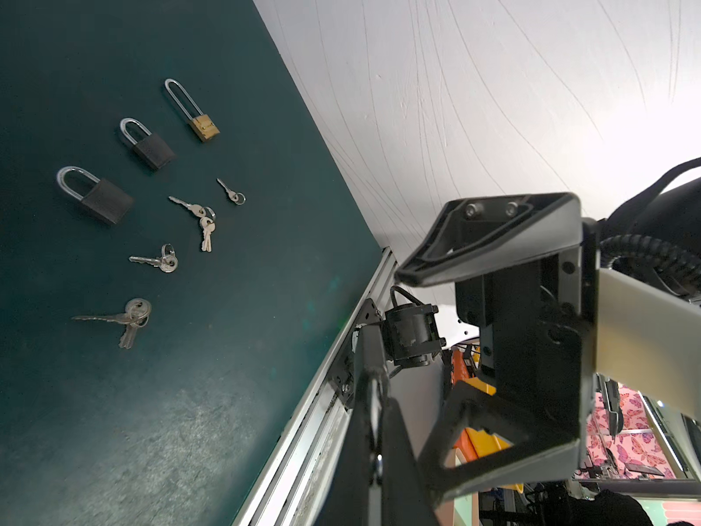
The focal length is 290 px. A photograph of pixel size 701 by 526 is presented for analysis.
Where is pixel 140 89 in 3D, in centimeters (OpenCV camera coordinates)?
(-23.3, -18.1, 33.7)

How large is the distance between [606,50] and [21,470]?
83.0cm

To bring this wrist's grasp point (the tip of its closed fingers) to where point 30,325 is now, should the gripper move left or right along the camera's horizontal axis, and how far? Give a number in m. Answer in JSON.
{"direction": "left", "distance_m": 0.229}

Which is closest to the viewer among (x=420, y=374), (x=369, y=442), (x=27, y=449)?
(x=369, y=442)

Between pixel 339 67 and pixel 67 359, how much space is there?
630 mm

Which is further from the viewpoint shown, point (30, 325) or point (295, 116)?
point (295, 116)

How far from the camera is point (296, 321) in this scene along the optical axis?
1.414ft

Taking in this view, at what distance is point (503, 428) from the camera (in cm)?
15.3

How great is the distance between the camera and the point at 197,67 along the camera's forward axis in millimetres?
412

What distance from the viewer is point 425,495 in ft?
0.201

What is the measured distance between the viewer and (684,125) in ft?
1.527

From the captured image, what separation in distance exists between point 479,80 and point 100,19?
1.859ft

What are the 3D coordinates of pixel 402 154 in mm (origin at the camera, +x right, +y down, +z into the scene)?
(120, -230, 656)

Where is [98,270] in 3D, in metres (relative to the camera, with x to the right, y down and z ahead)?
(-0.211, 0.005, 0.263)

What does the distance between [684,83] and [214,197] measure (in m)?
0.754

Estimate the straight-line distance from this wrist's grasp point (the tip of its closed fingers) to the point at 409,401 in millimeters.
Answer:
585

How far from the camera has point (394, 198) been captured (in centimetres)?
70.8

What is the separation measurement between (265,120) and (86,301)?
0.362 meters

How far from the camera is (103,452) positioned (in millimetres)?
236

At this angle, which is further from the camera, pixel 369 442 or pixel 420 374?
pixel 420 374

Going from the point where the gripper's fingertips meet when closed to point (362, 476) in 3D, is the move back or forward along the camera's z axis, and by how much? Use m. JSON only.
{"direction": "back", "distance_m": 0.029}

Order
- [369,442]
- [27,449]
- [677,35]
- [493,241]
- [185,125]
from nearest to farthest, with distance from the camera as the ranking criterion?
[369,442] → [493,241] → [27,449] → [185,125] → [677,35]

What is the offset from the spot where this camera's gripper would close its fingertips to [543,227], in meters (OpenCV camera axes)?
(0.077, -0.062, 0.024)

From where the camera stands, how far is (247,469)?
31.9cm

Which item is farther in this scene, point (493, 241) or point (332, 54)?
point (332, 54)

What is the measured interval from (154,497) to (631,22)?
83.7 cm

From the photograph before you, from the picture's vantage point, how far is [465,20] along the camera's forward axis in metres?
0.513
